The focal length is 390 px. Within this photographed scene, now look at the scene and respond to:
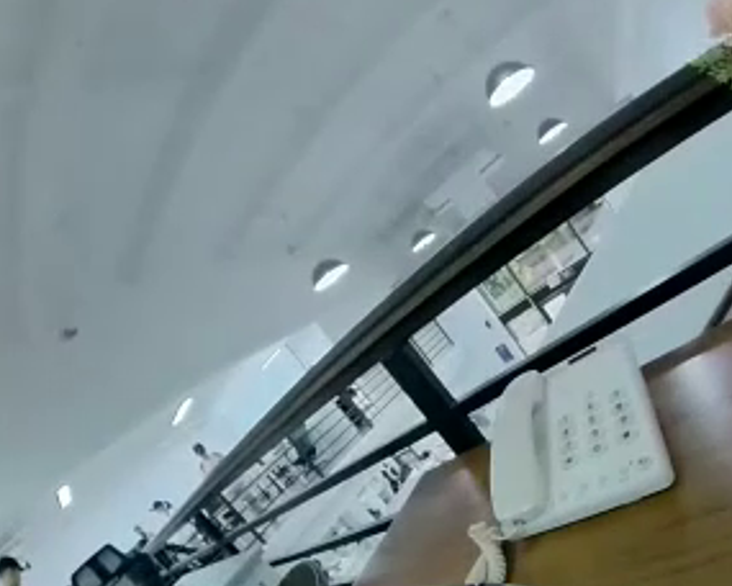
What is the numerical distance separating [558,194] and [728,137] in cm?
214.6

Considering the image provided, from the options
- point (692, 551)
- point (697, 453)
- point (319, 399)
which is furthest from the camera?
point (319, 399)

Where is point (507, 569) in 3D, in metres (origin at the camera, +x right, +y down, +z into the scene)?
(0.146, 0.307, 0.339)

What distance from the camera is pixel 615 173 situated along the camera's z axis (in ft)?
1.910

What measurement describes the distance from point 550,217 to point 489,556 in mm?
572

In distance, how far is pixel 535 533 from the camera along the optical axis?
346mm

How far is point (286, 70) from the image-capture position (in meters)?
4.397

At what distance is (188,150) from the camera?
470.0 centimetres

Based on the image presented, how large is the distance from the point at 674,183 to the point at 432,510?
230.0 cm

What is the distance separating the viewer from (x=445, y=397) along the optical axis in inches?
31.68

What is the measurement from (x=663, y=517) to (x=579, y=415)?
172 mm

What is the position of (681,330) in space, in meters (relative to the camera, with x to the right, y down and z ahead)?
(1.739, 0.113, 1.713)

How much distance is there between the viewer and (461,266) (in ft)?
2.486

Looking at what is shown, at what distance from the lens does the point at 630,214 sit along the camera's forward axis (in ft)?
6.491

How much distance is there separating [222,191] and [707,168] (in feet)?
17.310

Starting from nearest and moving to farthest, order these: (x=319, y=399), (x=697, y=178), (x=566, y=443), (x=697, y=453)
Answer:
(x=697, y=453), (x=566, y=443), (x=319, y=399), (x=697, y=178)

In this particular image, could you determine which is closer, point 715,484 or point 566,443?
point 715,484

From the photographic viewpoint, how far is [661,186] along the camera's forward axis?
6.181 feet

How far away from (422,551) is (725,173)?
8.258ft

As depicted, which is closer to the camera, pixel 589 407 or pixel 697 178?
pixel 589 407

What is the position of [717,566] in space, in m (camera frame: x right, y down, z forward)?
(0.258, 0.195, 0.161)

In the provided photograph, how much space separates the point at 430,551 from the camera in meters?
0.502

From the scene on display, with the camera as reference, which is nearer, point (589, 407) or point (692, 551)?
point (692, 551)
